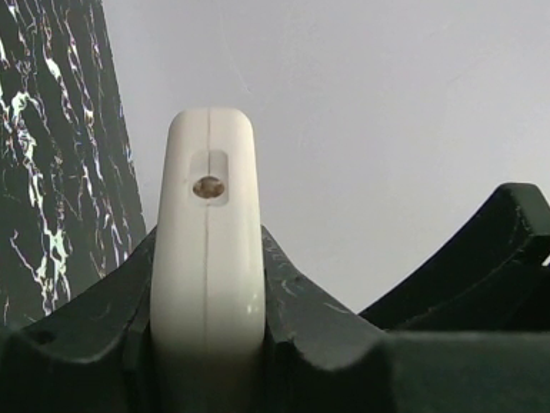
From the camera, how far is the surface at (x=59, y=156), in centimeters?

Around 44.7 centimeters.

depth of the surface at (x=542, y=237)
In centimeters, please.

That's 16.3 centimeters.

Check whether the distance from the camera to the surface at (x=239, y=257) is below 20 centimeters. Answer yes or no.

yes

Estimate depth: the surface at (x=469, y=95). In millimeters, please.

705 millimeters.

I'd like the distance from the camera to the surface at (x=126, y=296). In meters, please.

The surface at (x=126, y=296) sits about 0.093 meters away.

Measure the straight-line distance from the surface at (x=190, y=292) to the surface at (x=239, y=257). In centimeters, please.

Somewhere around 1.0 centimeters.

